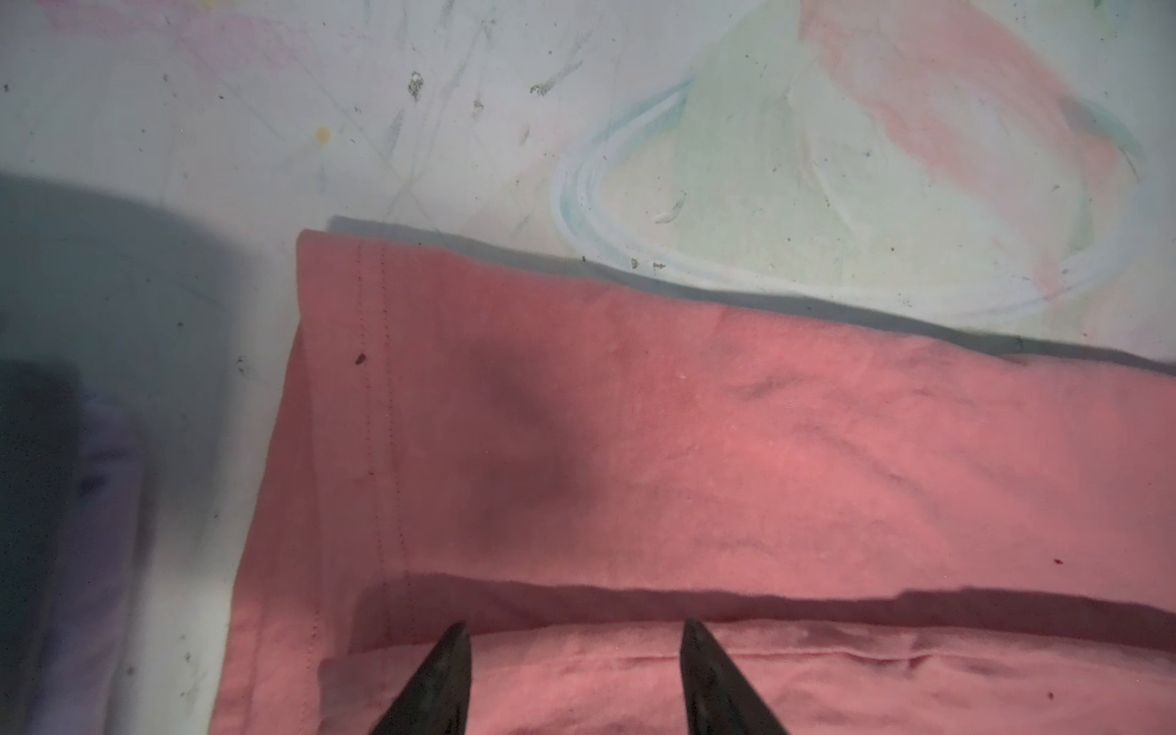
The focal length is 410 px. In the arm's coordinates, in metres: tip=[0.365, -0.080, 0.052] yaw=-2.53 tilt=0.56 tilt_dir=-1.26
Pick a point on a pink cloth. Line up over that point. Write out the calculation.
Pink cloth: at (602, 460)
Where the gripper would land: (549, 579)
Gap right in the picture ≈ 0.016 m
Gap up in the picture ≈ 0.034 m
Picture right, in the arm's axes = (cos(yaw), sin(yaw)) = (cos(-2.53), sin(-2.53)) = (-0.819, -0.574)
Picture up, in the arm's axes = (-sin(yaw), cos(yaw)) = (0.574, -0.819)
Move = gap right * picture right + gap up * picture up = 0.016 * (-0.819, -0.574) + 0.034 * (0.574, -0.819) = (0.006, -0.037) m
Goal = tip + move = (0.365, -0.080) + (0.006, -0.037) = (0.371, -0.117) m
Distance to move = sqrt(0.006^2 + (-0.037)^2) = 0.037 m
Lined up before moving (within 0.02 m)? 0.037 >= 0.02, so no
